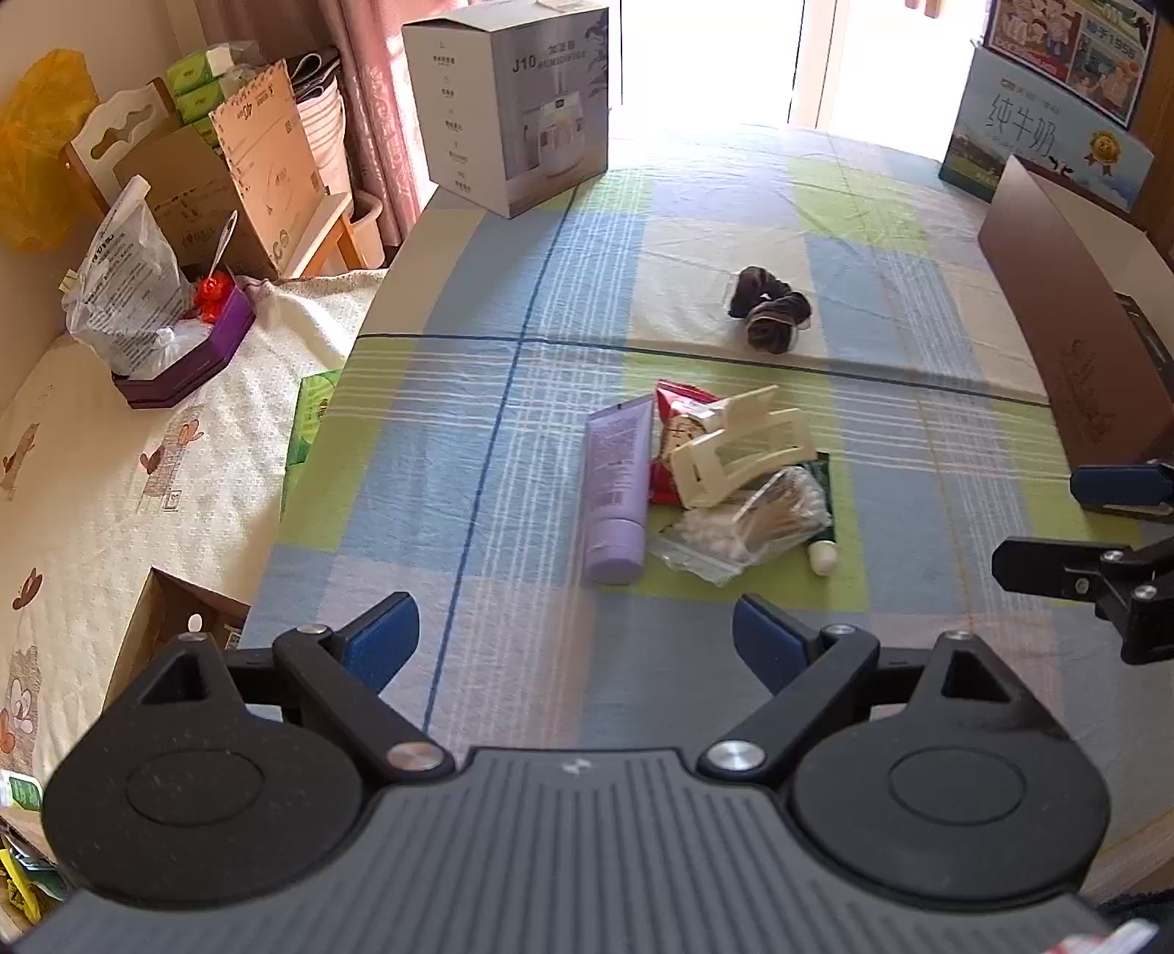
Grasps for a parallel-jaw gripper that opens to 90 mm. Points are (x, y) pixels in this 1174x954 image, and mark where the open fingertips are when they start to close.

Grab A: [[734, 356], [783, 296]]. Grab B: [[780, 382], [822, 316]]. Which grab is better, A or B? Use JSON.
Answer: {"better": "A", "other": "slips"}

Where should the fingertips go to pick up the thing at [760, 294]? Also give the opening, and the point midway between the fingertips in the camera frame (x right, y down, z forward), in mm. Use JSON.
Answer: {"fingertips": [[714, 310], [817, 343]], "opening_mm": 76, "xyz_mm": [130, -97, 351]}

